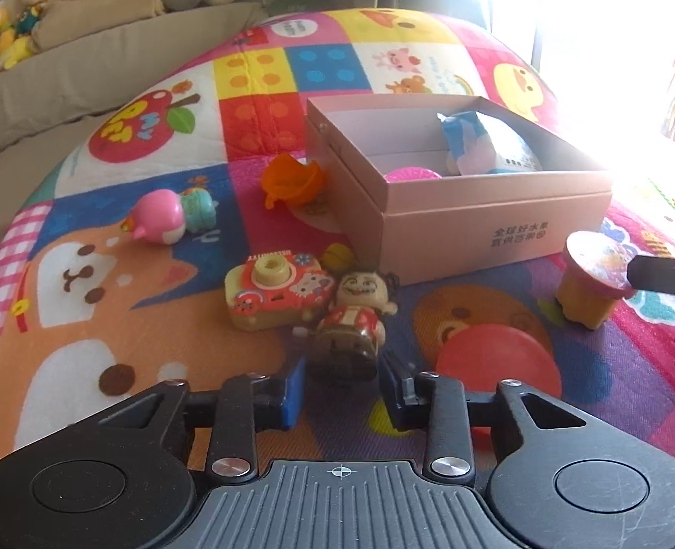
Work out which of the cupcake toy near (x=588, y=288) and the orange toy near (x=292, y=181) is closer to the camera. Answer: I'd say the cupcake toy.
What's the camera depth reading for the blue packet near (x=483, y=149)? Answer: It's roughly 26.4 centimeters from the lens.
The cupcake toy near (x=588, y=288) and the wind-up doll near (x=351, y=323): distance? Answer: It's about 13.4 centimeters.
Depth to the red disc near (x=493, y=363), please. Answer: It's 15.9 centimeters away.
Could you estimate how far the wind-up doll near (x=351, y=323) is from the camera? Answer: The depth is 14.7 centimeters.
Guess how far the spot at (x=417, y=224) is from the lens. Answer: Estimated at 19.1 centimeters.
